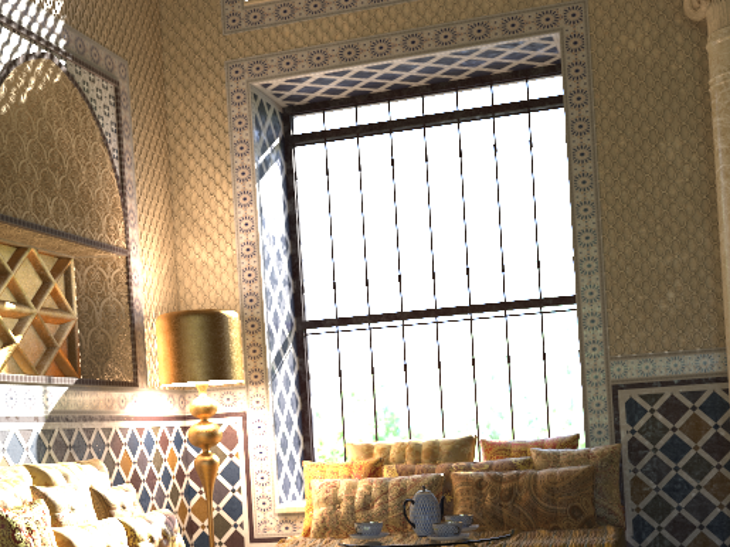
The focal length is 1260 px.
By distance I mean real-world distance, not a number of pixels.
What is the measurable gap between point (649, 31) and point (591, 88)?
2.08 feet

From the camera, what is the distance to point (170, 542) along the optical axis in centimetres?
915

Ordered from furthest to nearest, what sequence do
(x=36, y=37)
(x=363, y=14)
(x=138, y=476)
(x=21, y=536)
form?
(x=363, y=14)
(x=138, y=476)
(x=36, y=37)
(x=21, y=536)

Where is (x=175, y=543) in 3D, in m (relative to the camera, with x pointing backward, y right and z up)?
(-9.22, -1.42, -2.02)

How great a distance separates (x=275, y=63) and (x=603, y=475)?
15.7ft

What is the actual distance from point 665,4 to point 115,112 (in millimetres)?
4693

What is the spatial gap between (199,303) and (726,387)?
4.74m

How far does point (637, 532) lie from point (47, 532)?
5.29m

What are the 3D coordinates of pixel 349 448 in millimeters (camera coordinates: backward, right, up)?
(-11157, -134, -1557)

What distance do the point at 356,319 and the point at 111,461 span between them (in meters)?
3.23

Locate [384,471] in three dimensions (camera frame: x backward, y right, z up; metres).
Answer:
(-10.78, 0.18, -1.70)

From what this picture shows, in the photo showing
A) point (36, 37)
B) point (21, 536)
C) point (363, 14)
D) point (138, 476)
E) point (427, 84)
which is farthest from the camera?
point (427, 84)

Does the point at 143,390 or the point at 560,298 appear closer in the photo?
the point at 143,390

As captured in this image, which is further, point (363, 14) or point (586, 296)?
point (363, 14)

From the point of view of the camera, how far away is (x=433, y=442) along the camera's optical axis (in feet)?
35.9

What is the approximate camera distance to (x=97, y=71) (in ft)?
35.1

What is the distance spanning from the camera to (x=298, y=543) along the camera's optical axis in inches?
410

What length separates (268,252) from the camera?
471 inches

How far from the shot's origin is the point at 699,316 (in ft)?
35.1

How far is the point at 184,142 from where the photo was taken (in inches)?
474

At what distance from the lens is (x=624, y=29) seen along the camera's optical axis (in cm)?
1113

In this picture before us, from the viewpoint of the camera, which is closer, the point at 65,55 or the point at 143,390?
the point at 65,55

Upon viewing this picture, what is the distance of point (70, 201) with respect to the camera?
9.95m
